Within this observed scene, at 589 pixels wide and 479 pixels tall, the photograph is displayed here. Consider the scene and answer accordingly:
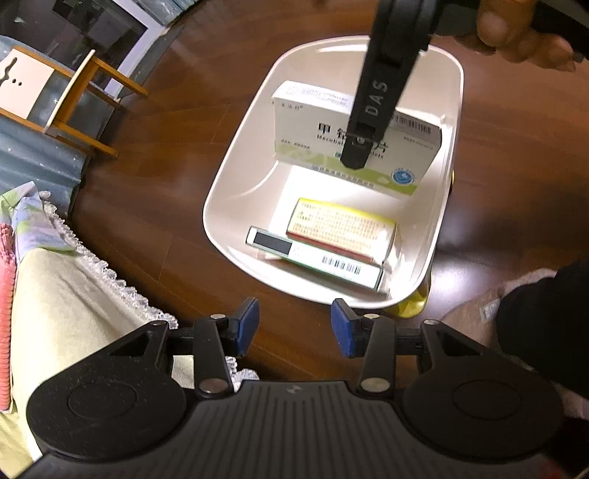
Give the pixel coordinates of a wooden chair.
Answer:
(55,96)

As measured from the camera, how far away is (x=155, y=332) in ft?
0.290

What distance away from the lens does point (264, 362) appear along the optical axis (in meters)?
0.514

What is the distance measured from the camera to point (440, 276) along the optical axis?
41.6 centimetres

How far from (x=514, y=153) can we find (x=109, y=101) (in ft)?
6.099

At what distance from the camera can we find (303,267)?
0.845 feet

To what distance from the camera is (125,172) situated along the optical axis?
0.972 meters

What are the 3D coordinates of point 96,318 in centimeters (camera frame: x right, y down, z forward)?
(-30.4, 11.9, 32.5)

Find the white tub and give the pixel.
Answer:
(236, 184)

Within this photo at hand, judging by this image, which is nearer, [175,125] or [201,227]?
[201,227]

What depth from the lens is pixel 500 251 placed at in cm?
37.7

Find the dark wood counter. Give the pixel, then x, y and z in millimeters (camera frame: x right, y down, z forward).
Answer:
(147, 206), at (-498, -107, 820)

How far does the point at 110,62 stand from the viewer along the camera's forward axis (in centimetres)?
126.9

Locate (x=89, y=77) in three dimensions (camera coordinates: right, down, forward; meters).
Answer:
(-0.927, -0.717, 0.802)

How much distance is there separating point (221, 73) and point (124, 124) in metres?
0.678

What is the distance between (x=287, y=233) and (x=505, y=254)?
0.373m

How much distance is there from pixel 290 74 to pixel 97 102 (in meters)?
1.573

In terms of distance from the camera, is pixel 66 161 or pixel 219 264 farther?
pixel 66 161

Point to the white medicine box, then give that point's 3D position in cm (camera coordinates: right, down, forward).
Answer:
(313, 125), at (1.0, -8.0, 18.5)

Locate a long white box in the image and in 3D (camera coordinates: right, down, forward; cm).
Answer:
[317, 258], at (1.6, 1.7, 24.4)

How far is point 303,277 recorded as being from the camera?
23.5cm
